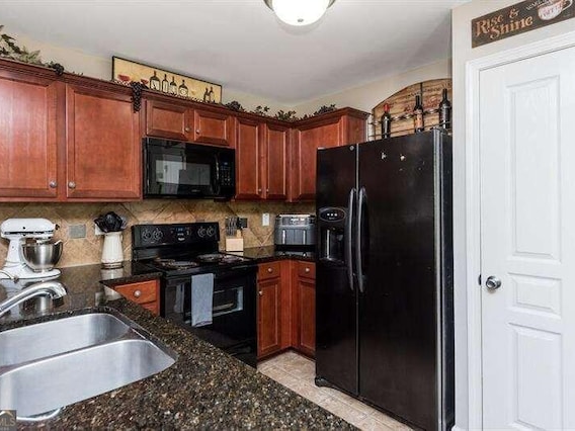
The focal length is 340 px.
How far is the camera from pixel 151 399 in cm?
75

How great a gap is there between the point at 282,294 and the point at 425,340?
132 cm

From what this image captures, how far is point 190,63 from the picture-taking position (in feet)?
8.85

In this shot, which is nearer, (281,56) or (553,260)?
(553,260)

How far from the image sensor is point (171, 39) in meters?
2.32

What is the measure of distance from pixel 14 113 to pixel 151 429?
211cm

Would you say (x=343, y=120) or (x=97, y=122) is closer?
(x=97, y=122)

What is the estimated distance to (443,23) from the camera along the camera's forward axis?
2.16 m

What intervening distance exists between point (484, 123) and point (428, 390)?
5.05 feet

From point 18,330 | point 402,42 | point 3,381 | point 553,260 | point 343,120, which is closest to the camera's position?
point 3,381

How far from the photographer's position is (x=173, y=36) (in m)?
2.27

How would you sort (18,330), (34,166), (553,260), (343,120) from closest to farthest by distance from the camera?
(18,330) → (553,260) → (34,166) → (343,120)

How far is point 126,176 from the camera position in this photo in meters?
2.38

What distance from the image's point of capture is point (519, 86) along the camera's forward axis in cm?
181

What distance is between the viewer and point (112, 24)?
2.11 meters

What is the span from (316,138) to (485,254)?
1.83m

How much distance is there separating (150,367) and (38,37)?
7.87 ft

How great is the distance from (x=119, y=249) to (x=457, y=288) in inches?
90.6

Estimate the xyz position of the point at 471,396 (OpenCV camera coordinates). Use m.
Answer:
(1.04, 1.02, 1.98)

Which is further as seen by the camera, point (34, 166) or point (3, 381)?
point (34, 166)

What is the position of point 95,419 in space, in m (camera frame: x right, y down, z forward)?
(-0.38, 0.40, 0.67)

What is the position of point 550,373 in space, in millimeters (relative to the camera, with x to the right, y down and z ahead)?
(1294, 781, 1739)

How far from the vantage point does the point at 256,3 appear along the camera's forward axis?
1909mm
